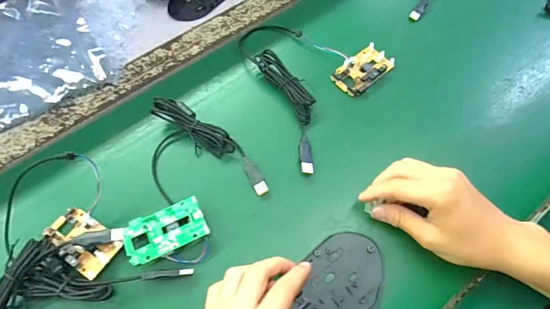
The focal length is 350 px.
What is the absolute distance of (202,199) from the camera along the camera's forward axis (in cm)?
38.1

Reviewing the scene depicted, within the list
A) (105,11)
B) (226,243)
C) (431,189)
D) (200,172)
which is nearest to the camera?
(431,189)

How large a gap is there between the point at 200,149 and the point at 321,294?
20.5cm

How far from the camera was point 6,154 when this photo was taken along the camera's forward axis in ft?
1.346

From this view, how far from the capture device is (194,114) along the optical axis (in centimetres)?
42.0

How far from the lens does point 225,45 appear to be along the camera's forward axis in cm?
48.7

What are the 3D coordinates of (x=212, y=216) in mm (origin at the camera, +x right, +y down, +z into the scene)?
(-66, 66, 371)

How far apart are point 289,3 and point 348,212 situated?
0.327 m

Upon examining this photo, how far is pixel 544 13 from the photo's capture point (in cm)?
52.7

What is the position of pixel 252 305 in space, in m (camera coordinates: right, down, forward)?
(-0.018, 0.122, 0.284)

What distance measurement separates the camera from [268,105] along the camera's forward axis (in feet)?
1.436

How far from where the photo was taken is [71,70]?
17.57 inches

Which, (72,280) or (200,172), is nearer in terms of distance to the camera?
(72,280)

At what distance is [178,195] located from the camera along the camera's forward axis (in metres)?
0.385

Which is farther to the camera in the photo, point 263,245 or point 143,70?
point 143,70

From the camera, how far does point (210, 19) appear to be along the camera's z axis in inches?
20.25

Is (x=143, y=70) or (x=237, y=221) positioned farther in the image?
(x=143, y=70)

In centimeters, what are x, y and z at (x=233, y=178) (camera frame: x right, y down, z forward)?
(-4.6, 2.7, 39.3)

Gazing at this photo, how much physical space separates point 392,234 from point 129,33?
1.426ft

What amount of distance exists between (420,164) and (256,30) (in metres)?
0.296

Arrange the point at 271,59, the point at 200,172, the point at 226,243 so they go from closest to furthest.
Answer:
the point at 226,243, the point at 200,172, the point at 271,59

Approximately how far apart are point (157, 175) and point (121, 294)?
0.127 m

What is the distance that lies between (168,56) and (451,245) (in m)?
0.406
